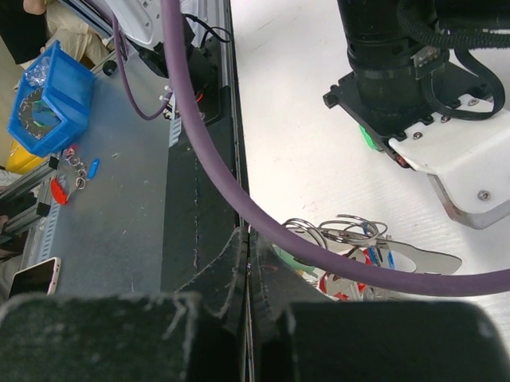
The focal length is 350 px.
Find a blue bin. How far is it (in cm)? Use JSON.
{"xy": [69, 79], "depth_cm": 81.8}
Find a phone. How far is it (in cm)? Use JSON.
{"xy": [34, 280], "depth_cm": 66.1}
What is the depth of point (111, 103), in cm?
78.3
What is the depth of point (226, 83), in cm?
56.3
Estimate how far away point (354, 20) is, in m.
0.188
